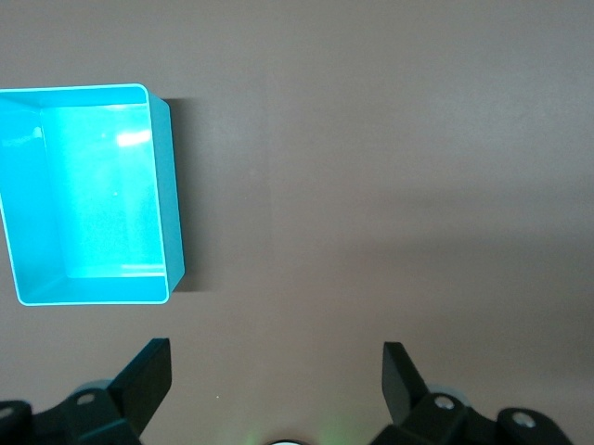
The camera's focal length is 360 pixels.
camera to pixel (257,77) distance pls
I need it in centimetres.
approximately 57.6 cm
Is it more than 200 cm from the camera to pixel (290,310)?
no
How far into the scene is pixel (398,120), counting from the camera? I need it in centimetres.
approximately 58.3 cm
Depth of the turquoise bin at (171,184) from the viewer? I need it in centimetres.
approximately 58.4 cm
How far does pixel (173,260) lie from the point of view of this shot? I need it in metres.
approximately 0.581 m
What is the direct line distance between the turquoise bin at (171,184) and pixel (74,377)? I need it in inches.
approximately 17.4 in
